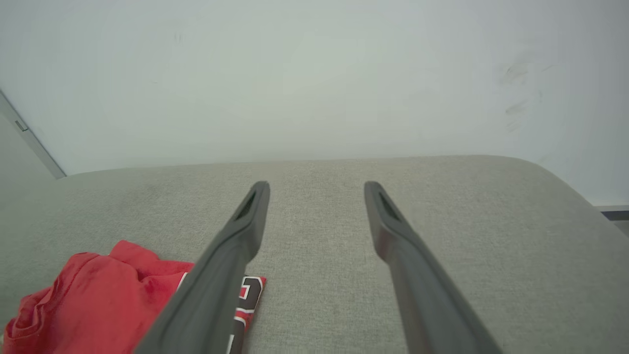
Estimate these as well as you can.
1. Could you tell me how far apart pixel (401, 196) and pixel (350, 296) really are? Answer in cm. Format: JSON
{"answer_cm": 16.9}
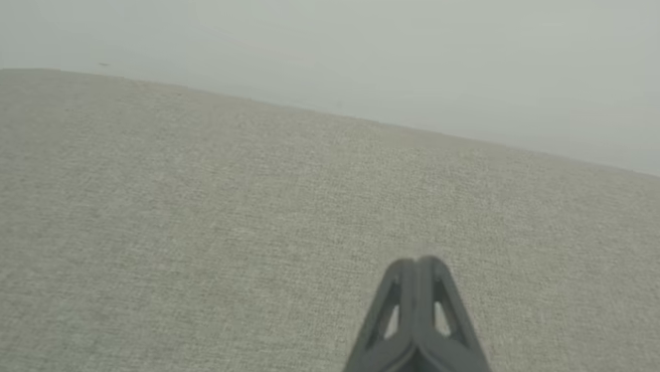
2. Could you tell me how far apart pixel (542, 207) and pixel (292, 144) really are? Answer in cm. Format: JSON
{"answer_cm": 19.0}
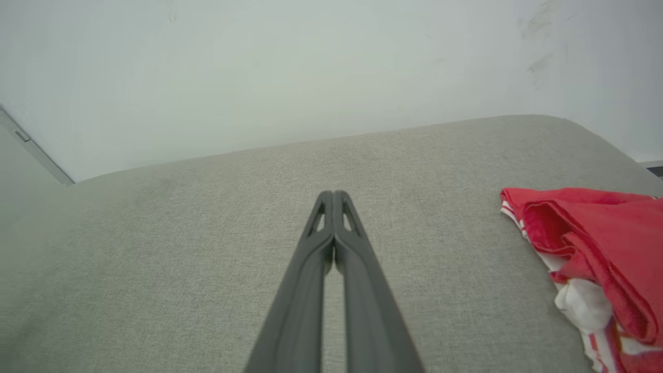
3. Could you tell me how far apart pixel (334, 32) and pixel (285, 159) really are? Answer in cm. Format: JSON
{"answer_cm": 29.2}
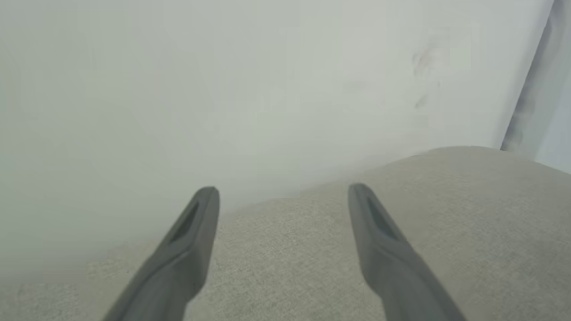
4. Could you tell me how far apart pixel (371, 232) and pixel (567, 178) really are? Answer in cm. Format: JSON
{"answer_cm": 48.3}
